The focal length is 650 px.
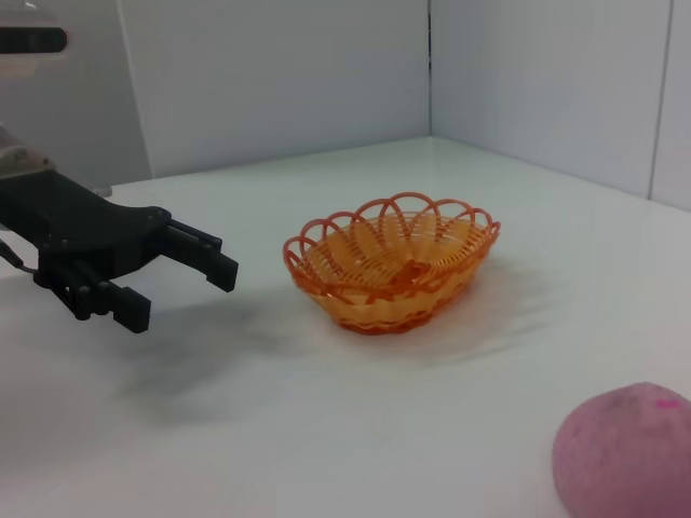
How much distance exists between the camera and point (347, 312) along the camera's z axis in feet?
1.272

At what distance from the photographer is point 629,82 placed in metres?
0.593

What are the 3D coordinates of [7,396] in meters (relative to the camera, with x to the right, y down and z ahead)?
(-0.190, 0.075, 0.363)

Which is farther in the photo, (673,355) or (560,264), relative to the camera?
(560,264)

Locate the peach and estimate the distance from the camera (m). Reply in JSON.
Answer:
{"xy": [626, 450], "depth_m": 0.230}

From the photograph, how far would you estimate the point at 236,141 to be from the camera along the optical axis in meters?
0.833

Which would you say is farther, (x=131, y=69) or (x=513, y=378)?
(x=131, y=69)

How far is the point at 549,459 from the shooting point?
0.943 ft

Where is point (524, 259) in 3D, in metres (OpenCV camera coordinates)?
(0.130, -0.001, 0.496)

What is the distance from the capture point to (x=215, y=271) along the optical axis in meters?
0.400

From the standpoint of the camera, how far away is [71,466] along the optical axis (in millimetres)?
305

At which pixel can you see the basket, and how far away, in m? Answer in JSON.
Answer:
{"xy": [391, 260], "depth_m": 0.464}

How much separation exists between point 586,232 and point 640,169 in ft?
0.376

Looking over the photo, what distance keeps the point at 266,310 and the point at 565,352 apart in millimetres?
194

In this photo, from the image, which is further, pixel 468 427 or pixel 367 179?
pixel 367 179

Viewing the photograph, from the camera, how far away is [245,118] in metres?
0.827

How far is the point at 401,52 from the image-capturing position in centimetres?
87.0

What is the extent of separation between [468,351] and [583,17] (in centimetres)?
40.7

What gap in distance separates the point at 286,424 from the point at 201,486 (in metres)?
0.052
